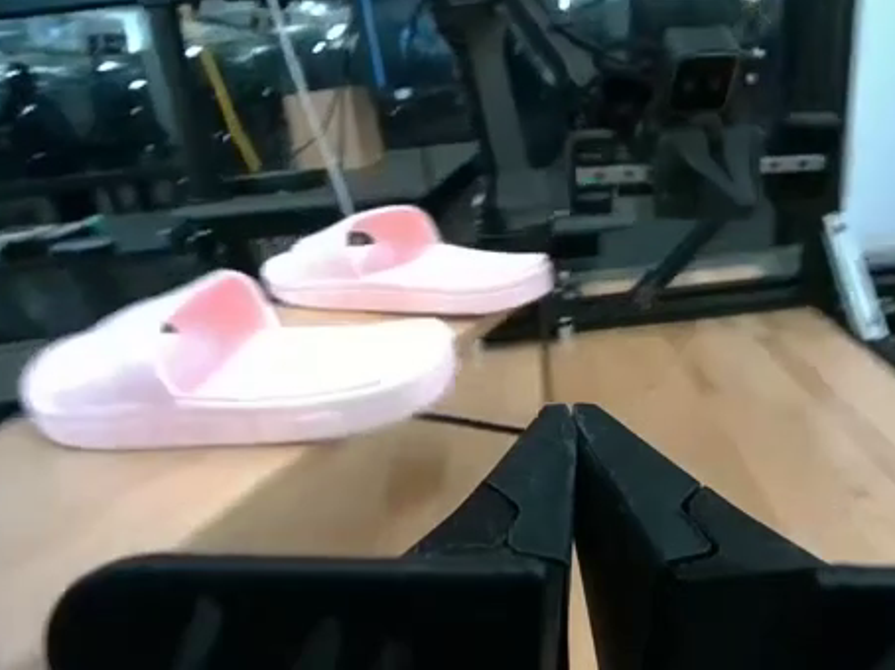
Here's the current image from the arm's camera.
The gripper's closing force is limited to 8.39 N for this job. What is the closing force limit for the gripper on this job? The gripper's closing force is limited to 8.39 N.
gripper to the pink slides at (241, 363): go left or go right? Left
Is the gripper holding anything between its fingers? No, its fingers are closed and empty.
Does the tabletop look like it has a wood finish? Yes, the surface has a light wood look.
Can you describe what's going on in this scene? A dark gripper points across a light wood-look surface toward a pair of pale footwear with open backs. Behind them is a cluttered area with black frames and mechanical equipment in front of dark, reflective glass.
